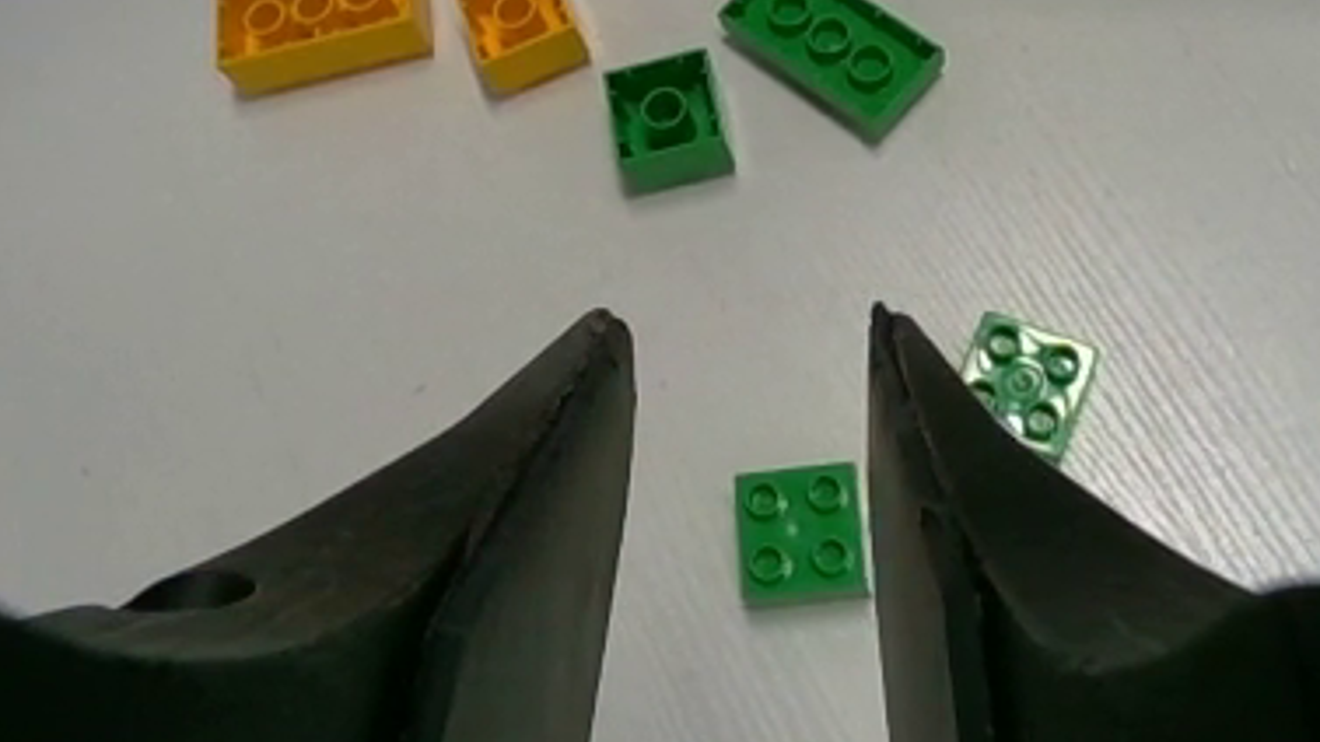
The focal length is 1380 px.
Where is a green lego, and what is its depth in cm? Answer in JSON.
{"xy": [803, 533], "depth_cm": 34.6}
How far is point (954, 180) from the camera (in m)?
0.401
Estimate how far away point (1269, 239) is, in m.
0.381
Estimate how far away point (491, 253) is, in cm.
41.1
